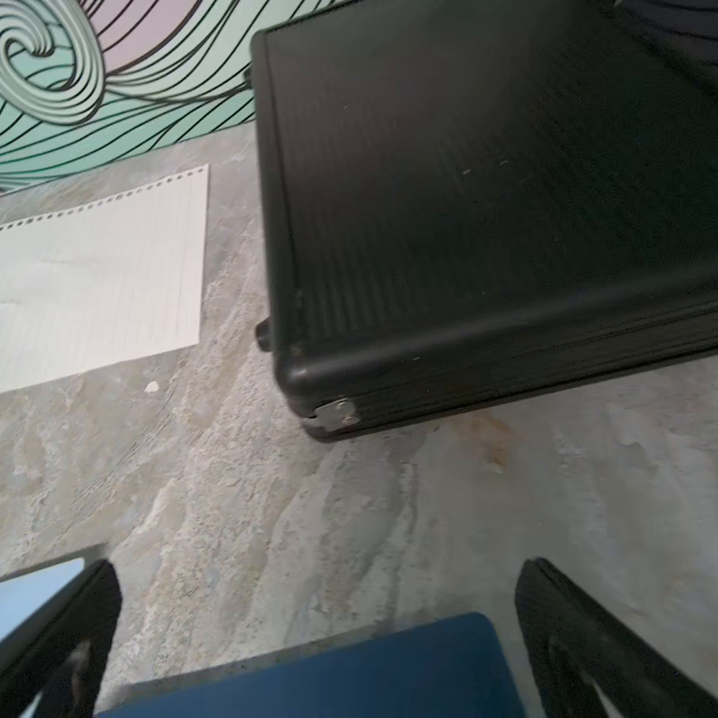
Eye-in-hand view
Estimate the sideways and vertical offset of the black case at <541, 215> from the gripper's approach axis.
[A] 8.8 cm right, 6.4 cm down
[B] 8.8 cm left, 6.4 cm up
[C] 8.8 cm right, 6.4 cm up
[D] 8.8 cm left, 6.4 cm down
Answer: C
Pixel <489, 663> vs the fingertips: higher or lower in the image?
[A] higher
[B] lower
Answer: B
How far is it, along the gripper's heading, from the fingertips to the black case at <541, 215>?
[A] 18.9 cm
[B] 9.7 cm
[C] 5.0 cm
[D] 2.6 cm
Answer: B
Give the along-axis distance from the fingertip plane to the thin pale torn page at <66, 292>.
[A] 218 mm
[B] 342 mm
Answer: A
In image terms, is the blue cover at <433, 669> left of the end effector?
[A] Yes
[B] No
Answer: B
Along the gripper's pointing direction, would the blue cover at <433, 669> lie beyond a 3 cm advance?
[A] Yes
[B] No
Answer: B
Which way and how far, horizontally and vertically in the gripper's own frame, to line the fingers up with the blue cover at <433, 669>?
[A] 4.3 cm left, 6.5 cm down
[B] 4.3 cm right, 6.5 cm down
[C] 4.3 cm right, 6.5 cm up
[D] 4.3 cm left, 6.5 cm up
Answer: B
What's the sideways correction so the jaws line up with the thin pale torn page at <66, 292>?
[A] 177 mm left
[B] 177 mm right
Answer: A
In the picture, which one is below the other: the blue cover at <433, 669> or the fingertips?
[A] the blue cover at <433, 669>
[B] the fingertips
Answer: A
